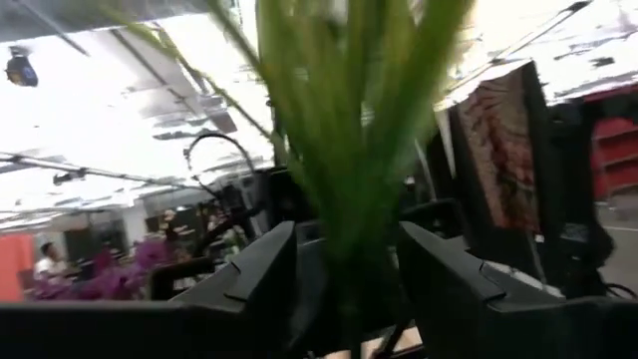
Say whether point <71, 211> sits closer to the lens than point <516, 123> does. True or false? false
Say whether point <576, 40> sits closer to the lens than point <279, 233> does. True or false? false
Say whether point <32, 89> sits closer to the lens than point <187, 120> does. True or false? true
Give the depth of point <526, 227> relative to the camera. I need it in feet. Number only. 8.5
Can you estimate how far point <187, 120> is from point <516, 123> (feet)? Number only. 13.6
distance point <576, 40> and point <32, 89>
I need it in feet. Number only. 19.4
Measure the straight-line distance from point <71, 211> to point <526, 227>. I need it in feet. Number only. 17.9
